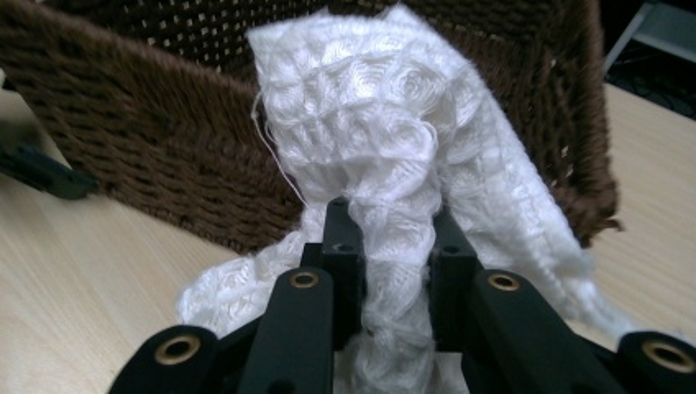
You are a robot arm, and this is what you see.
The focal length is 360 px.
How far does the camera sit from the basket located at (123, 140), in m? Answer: approximately 0.180 meters
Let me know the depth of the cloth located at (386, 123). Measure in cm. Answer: approximately 8.2 centimeters
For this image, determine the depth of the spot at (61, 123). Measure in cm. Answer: approximately 19.0 centimeters
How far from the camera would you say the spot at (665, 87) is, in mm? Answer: approximately 1720 millimeters
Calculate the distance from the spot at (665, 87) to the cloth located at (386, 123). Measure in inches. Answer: approximately 90.6 inches
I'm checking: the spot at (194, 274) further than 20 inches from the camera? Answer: no
